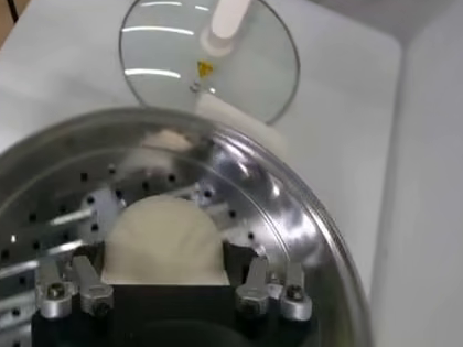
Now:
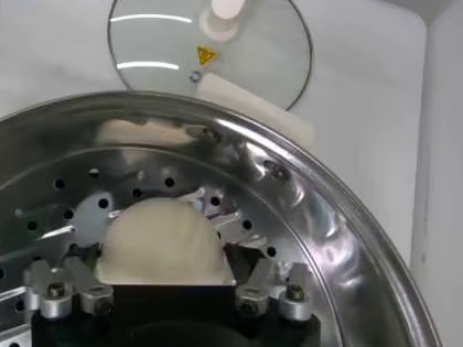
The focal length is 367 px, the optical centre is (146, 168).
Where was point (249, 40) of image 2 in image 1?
[244, 55]
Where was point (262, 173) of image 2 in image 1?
[247, 174]
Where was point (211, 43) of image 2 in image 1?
[209, 58]
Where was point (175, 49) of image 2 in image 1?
[178, 61]
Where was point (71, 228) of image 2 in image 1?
[93, 211]
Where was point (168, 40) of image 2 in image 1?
[171, 53]
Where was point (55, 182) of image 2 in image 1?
[80, 174]
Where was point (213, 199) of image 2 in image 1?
[206, 193]
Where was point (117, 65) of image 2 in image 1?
[125, 71]
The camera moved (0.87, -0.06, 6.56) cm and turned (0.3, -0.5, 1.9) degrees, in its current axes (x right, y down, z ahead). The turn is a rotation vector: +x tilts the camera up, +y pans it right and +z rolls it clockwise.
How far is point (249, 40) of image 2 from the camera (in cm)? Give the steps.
In image 1: (244, 55)
Lens distortion: small
With the camera's turn undone = (244, 55) rotated by (-0.3, 0.5, -1.9) degrees = (244, 54)
Disparity in y = 54 - 40 = 14 px
Pixels from centre = 54 - 168 = -114 px
Depth = (focal length · move down - pixels from centre · move ahead) / disparity = (367 · (-0.06) - (-114) · 6.56) / 14 = (-22.02 - (-747.84)) / 14 = 725.82 / 14 = 51.8 cm
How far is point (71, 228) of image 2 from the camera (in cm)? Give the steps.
In image 1: (93, 211)
Lens distortion: small
With the camera's turn undone = (93, 211) rotated by (-0.3, 0.5, -1.9) degrees = (98, 215)
Disparity in x = 98 - 71 = 27 px
Pixels from centre = 98 - 146 = -48 px
Depth = (focal length · move right - pixels from centre · move ahead) / disparity = (367 · 0.87 - (-48) · 6.56) / 27 = (319.29 - (-314.88)) / 27 = 634.17 / 27 = 23.5 cm
